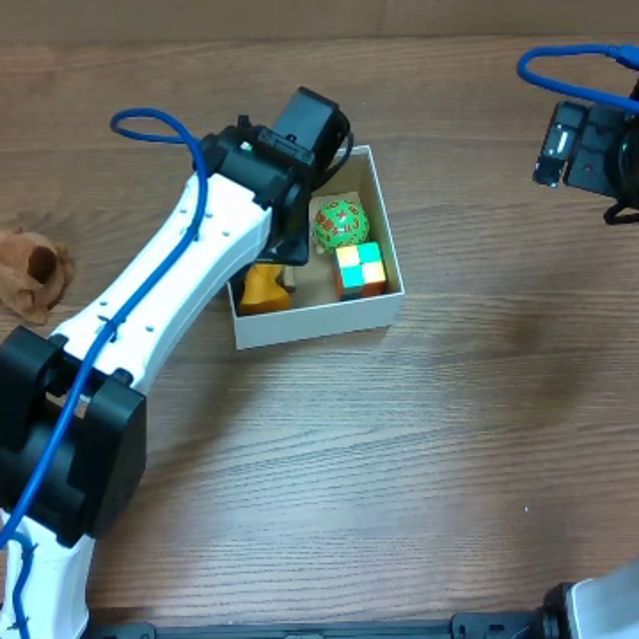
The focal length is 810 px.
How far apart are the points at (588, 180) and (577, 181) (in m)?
0.008
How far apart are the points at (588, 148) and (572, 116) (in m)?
0.035
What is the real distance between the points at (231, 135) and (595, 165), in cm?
28.9
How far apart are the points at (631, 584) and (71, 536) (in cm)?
39.4
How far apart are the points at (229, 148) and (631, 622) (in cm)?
44.8
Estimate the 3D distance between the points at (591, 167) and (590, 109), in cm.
4.6
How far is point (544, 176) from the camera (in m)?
0.670
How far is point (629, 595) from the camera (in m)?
0.583
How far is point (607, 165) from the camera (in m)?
0.630
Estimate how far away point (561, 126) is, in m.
0.659
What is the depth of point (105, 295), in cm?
50.8
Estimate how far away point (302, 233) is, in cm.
77.3
